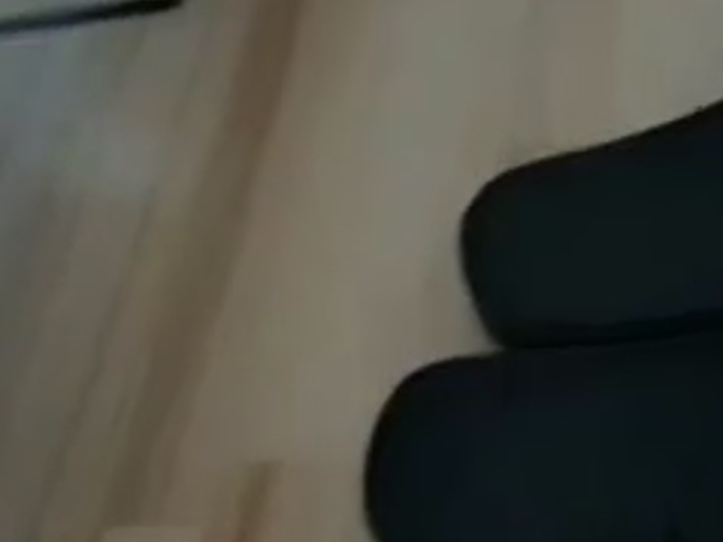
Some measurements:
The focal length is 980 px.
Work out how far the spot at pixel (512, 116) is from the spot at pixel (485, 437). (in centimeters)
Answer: That's roughly 16.7 cm.
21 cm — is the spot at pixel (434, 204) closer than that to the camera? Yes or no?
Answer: No
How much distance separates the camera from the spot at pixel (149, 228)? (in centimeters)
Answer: The camera is 46.4 cm from the spot at pixel (149, 228).
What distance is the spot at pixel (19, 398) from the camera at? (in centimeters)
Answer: About 43.5 cm.
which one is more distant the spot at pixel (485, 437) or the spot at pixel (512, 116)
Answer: The spot at pixel (512, 116) is further away.
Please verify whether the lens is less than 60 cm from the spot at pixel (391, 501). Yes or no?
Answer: Yes
